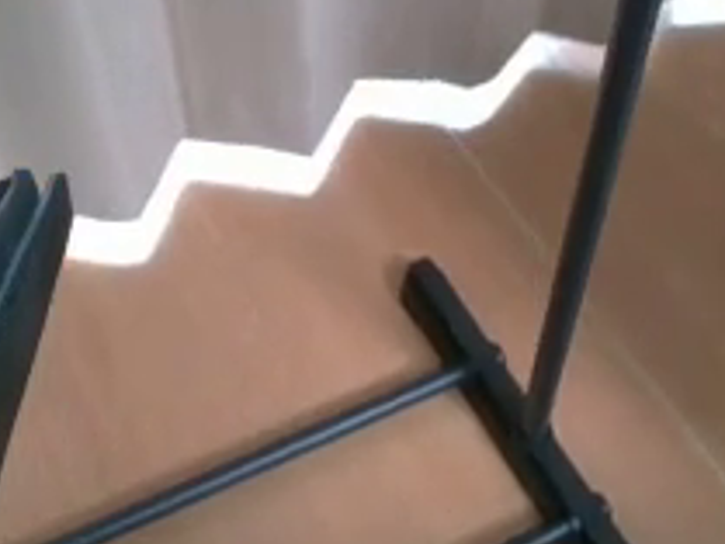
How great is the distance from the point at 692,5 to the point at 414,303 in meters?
0.538

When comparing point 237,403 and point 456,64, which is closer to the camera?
point 237,403

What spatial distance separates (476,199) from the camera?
1.152 m

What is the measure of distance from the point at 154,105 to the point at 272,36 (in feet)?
0.414

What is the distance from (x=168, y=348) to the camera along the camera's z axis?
1038 millimetres

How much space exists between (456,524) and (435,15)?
50.2 cm

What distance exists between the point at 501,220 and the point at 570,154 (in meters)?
0.122

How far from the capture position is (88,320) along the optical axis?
105.6cm

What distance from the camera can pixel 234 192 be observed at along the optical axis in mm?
1154

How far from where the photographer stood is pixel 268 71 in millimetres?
1039

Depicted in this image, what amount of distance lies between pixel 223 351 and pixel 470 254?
257mm

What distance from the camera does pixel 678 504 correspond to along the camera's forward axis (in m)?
0.944

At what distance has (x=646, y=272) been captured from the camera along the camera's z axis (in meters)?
1.097

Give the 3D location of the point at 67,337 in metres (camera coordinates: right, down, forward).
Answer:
(-0.269, 0.059, 1.041)

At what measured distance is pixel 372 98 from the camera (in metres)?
1.204

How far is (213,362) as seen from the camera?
1030 mm

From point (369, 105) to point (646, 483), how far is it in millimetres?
494

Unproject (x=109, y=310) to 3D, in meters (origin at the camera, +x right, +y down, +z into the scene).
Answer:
(-0.236, 0.035, 1.062)

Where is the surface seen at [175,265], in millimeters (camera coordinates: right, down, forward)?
(-180, -8, 1098)

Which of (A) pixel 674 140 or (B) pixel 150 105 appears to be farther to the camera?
(A) pixel 674 140

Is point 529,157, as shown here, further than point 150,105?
Yes
